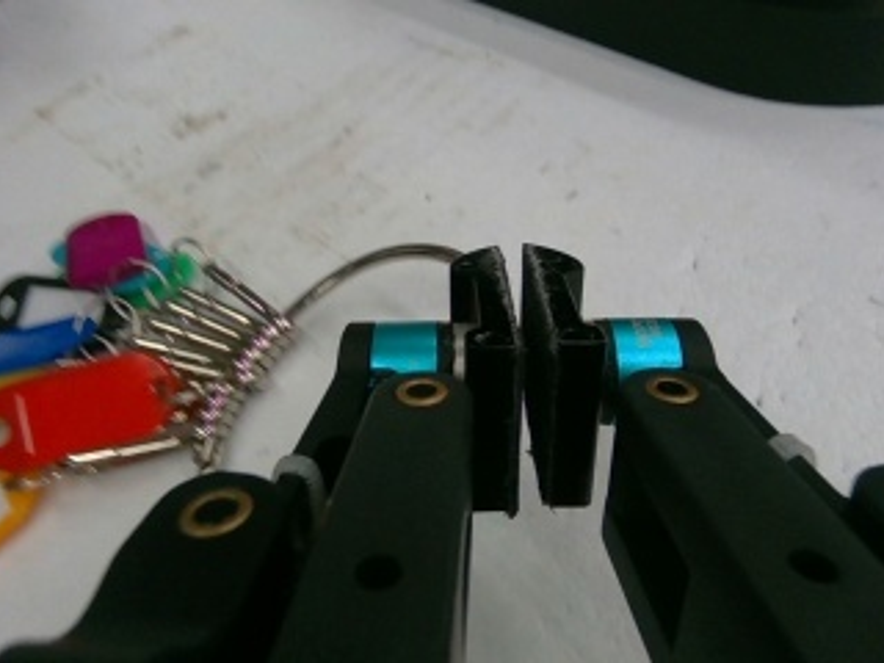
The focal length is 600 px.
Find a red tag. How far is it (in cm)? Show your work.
Pixel: (92, 407)
Edge pixels: (63, 367), (86, 449)
Size in the image = √((86 - 63)² + (449 - 367)²) = 85 px
Real size ≈ 2.1 cm
Distance = focal length · real size / size in the image = 600 · 2.1 / 85 = 14.8 cm
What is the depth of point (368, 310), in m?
0.167
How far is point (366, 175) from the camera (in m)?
0.199
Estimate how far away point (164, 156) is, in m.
0.219
